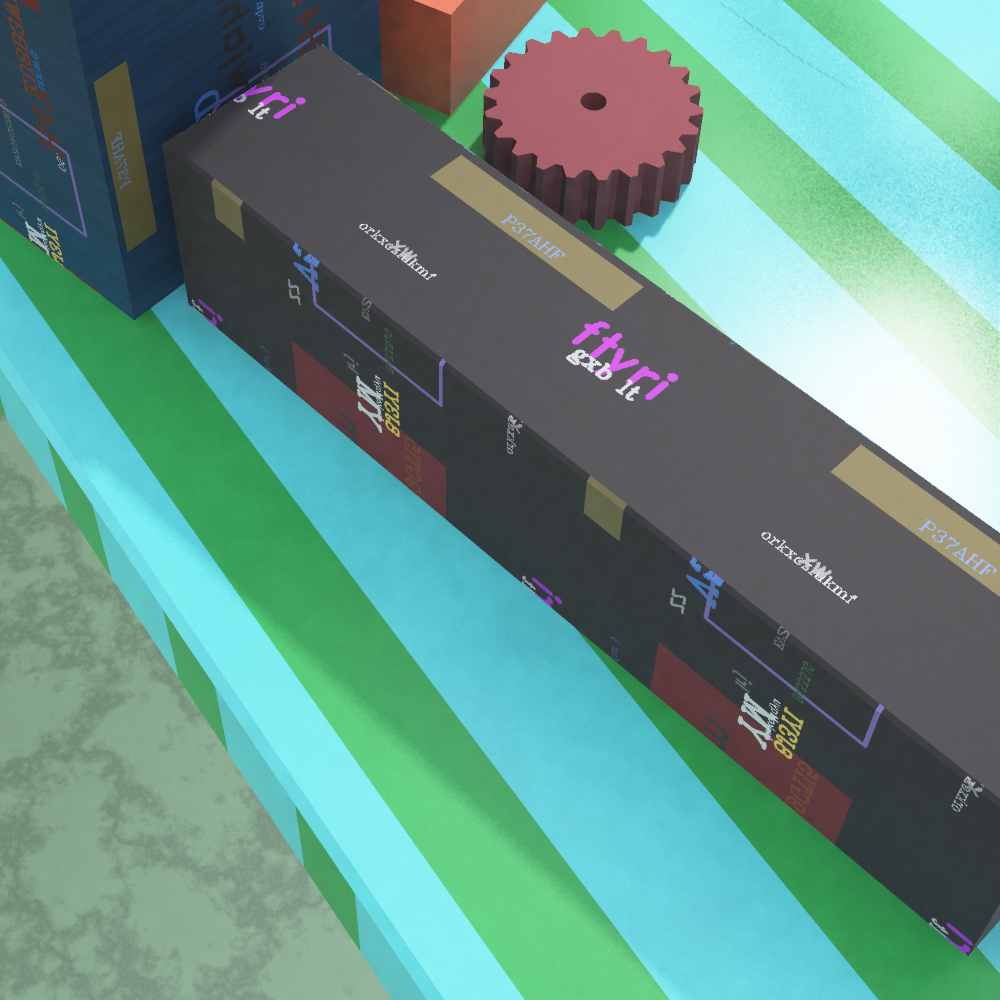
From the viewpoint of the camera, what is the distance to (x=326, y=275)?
33.3cm

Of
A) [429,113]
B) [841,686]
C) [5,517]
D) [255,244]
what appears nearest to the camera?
[841,686]

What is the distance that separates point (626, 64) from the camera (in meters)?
0.41

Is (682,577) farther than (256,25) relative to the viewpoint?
No

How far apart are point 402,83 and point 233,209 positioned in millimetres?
92

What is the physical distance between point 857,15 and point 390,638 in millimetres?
205

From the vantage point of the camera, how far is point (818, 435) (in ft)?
1.03

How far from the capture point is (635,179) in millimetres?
394

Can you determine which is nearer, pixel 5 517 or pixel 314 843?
pixel 314 843

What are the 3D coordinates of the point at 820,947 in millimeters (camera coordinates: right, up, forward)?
(53, -75, 311)

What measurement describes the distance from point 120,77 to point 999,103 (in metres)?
0.21

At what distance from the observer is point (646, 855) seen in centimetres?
32.0

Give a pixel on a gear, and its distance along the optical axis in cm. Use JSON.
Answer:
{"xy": [593, 126], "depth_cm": 40.1}

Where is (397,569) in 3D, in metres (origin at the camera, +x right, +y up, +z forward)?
(-0.019, -0.013, 0.352)

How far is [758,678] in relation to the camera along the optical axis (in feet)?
1.00

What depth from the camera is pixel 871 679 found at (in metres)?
0.29

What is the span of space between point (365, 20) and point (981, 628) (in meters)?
0.18

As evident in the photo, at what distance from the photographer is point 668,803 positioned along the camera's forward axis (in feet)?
1.07
